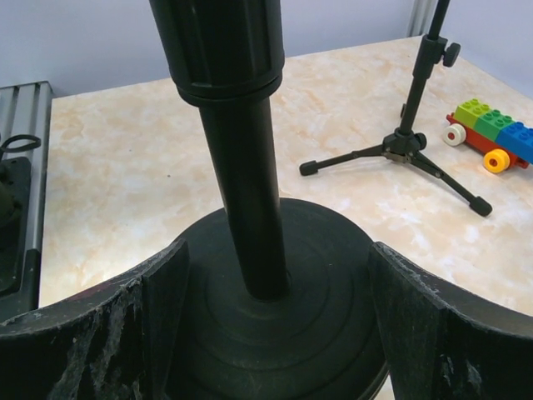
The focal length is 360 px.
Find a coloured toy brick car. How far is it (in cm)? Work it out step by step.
Location: (510, 143)
Edge pixels: (487, 168), (512, 120)
Apparent span = sqrt((512 - 487)**2 + (168 - 120)**2) = 54 px
Physical span ~ 6.7 cm
Depth = focal length * physical span / apparent span = 360 * 6.7 / 54 = 44.7 cm
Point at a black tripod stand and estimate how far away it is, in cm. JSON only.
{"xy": [401, 145], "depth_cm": 42.7}
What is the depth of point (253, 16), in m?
0.07
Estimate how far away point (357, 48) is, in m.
0.69
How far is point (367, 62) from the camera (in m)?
0.65
